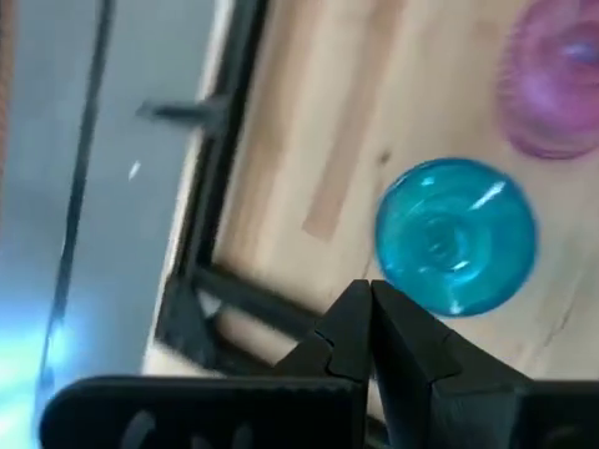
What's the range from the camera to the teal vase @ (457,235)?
approx. 5.8 inches
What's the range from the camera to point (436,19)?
approx. 9.3 inches
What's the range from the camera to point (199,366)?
approx. 12.0 inches
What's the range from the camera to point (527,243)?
approx. 5.8 inches
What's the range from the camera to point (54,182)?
approx. 68.7 inches
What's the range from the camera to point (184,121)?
approx. 11.5 inches
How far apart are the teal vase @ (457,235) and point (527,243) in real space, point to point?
approx. 1.1 inches
